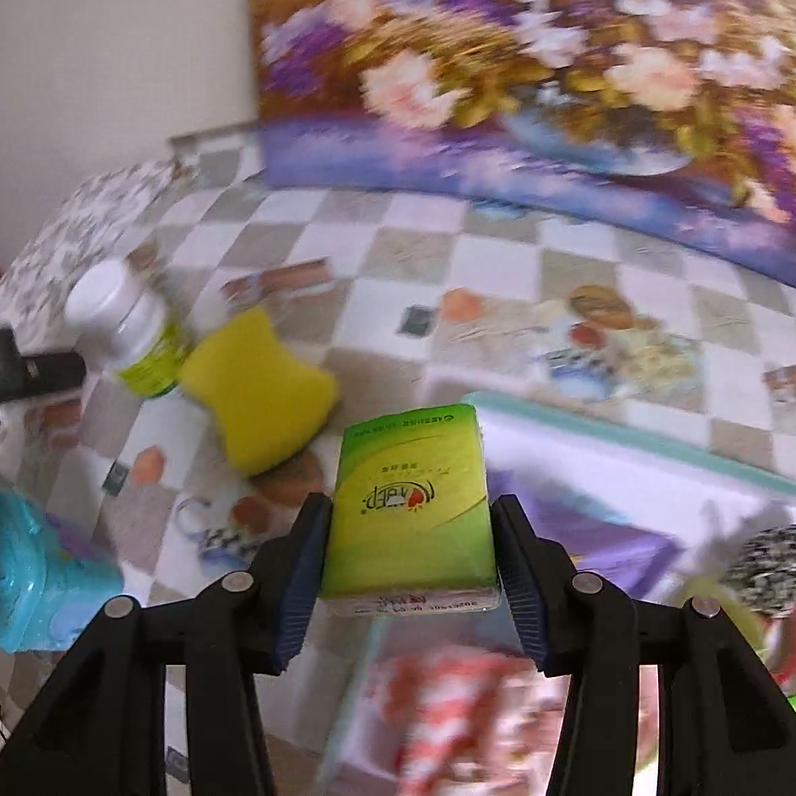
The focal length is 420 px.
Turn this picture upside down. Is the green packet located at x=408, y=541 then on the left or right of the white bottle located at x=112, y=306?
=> left
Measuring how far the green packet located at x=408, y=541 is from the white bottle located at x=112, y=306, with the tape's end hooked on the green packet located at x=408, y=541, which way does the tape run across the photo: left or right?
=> left
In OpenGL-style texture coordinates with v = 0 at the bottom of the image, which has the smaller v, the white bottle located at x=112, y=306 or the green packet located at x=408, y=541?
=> the green packet
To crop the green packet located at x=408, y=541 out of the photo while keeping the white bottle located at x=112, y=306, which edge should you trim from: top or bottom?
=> bottom
